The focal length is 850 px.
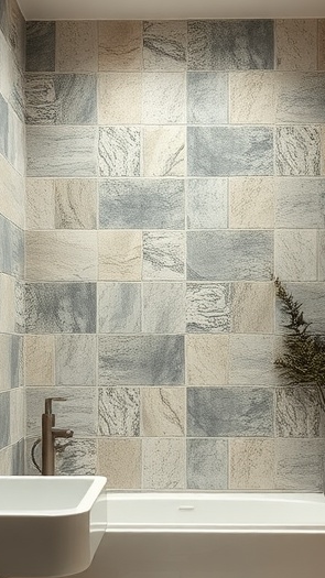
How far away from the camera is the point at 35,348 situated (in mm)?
4057

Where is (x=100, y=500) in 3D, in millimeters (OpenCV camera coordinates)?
(-189, 647, 2558)

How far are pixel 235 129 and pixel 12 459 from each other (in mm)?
1856

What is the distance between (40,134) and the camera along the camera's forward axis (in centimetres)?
415

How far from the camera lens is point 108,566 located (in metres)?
3.18

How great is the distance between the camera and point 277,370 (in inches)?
158

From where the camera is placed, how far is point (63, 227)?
4.11 meters

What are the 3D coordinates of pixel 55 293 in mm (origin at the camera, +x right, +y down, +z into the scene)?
(-509, 24, 4084)

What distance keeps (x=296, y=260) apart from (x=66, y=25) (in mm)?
1554

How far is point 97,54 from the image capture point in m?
4.18

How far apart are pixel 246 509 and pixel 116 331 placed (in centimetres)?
103

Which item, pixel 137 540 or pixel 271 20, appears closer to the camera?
pixel 137 540

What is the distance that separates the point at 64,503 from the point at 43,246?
5.34 feet

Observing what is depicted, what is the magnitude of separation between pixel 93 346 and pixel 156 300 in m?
0.38

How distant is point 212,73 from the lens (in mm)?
4156

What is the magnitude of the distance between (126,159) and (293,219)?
842 millimetres

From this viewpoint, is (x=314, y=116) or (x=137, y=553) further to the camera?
(x=314, y=116)

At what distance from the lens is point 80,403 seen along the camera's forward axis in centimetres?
403

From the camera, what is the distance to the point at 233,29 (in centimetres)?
418

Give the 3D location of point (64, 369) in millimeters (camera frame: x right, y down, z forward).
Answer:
(-467, 384, 4046)

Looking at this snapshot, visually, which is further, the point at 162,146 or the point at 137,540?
the point at 162,146
